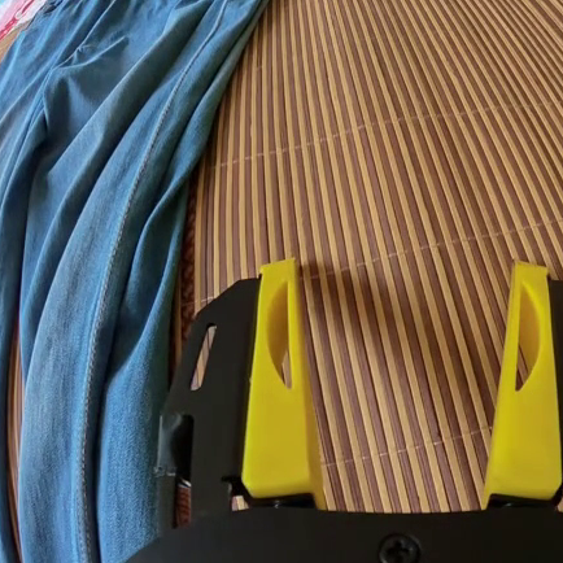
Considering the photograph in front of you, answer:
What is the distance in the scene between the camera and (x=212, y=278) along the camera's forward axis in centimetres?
19.1

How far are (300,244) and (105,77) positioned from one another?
256 mm

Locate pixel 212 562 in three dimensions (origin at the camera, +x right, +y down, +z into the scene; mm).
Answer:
(-14, 43, 49)

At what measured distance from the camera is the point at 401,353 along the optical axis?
14.8cm

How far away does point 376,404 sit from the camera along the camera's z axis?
14.5 centimetres

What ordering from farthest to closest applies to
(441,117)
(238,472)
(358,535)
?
1. (441,117)
2. (238,472)
3. (358,535)

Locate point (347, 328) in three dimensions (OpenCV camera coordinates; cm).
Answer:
(2.8, 2.1, 15.9)

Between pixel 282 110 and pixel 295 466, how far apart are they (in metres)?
0.205

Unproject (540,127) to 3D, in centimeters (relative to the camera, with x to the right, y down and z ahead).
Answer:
(13.9, -8.9, 15.6)

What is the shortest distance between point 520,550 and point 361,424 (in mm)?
109

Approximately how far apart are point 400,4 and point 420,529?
1.058 feet

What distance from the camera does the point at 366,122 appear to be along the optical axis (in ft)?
0.634

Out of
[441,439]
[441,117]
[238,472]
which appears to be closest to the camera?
[238,472]

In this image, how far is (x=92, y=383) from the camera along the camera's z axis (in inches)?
6.85

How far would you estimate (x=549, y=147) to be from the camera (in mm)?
151

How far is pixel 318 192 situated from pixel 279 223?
1.02 inches

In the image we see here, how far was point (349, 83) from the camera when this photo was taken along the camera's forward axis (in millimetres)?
207

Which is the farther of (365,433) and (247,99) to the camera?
(247,99)

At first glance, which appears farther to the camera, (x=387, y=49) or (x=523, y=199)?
(x=387, y=49)

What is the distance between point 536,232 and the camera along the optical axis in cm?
14.0

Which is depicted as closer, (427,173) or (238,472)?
(238,472)

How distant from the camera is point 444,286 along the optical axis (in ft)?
0.491

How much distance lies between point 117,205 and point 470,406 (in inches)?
8.52
